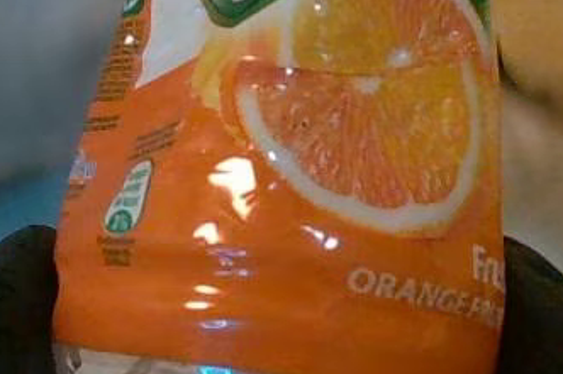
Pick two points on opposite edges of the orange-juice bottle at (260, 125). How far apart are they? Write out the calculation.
Actual size ≈ 4.9 cm
Edges: (87, 124), (501, 128)
Apparent size = sqrt((501 - 87)^2 + (128 - 124)^2) = 414 px
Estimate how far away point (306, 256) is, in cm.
6.6
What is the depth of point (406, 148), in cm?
7.2
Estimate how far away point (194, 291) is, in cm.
6.7
